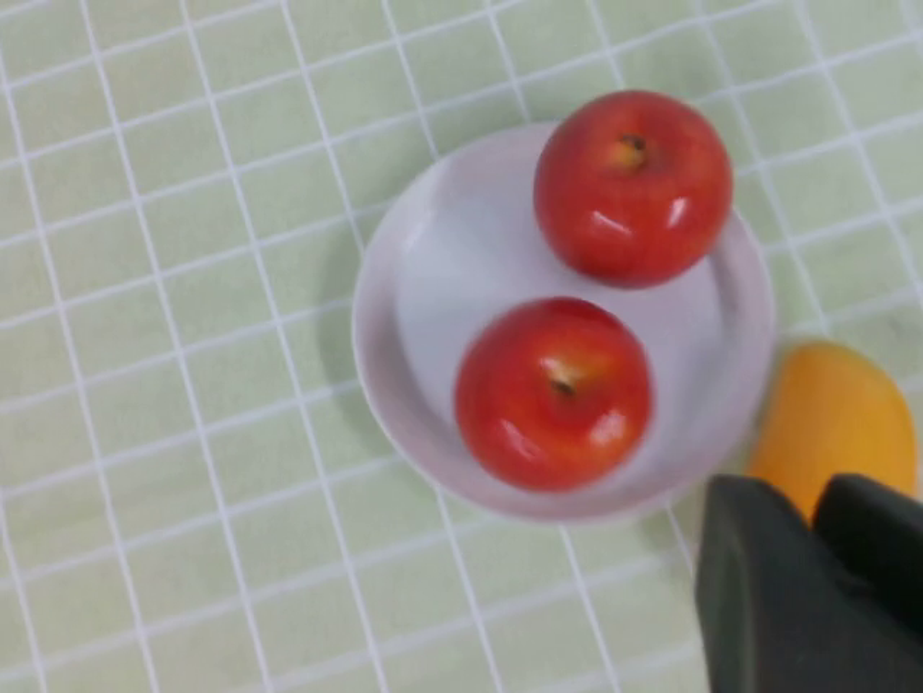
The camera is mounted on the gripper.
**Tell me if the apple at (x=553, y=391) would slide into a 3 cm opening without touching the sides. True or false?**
false

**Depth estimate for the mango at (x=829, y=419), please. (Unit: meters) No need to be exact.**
0.34 m

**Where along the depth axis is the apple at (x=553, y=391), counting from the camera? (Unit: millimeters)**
331 mm

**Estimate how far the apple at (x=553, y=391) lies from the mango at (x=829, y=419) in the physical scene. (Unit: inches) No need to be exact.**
4 in

